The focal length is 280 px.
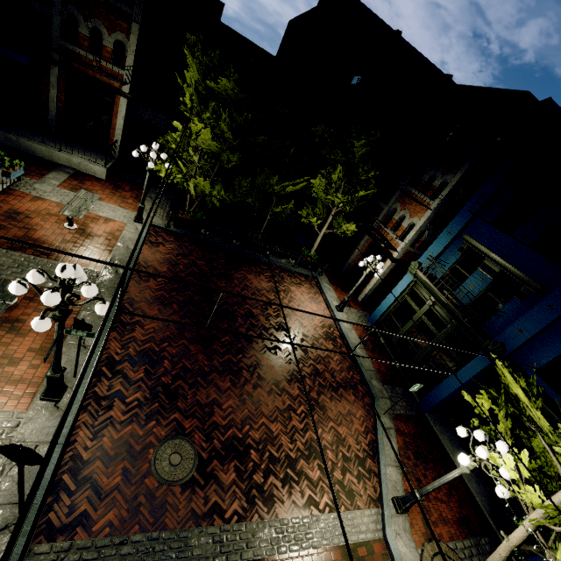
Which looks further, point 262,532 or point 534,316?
point 534,316

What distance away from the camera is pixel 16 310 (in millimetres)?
7383

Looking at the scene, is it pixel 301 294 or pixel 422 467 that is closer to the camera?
pixel 422 467

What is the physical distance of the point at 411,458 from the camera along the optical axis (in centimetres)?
955

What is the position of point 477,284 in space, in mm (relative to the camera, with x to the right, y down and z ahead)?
(8002, 160, 11406)

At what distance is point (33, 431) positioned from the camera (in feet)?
18.5

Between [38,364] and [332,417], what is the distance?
8.49 meters

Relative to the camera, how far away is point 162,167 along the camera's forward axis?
11.9 metres

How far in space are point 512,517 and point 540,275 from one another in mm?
7705

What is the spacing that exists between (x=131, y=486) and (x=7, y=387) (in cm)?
342

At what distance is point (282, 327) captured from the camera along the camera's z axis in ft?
39.8

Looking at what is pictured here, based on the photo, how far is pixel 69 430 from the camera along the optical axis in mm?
1863

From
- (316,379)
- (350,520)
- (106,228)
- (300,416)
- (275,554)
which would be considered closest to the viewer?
(275,554)

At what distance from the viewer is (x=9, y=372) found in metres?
6.27

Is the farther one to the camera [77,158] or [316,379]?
[77,158]

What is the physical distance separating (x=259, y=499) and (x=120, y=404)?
406cm

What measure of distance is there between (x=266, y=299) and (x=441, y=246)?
8.51 meters

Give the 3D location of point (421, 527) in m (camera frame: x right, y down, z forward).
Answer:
(3.92, 6.88, 7.82)

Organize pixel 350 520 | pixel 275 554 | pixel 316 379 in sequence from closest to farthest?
pixel 275 554
pixel 350 520
pixel 316 379

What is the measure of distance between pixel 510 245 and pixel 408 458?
28.5 feet

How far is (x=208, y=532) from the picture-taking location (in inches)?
227

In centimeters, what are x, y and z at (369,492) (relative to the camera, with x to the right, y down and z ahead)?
(255, 608, 805)

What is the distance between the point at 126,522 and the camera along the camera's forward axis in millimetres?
5348
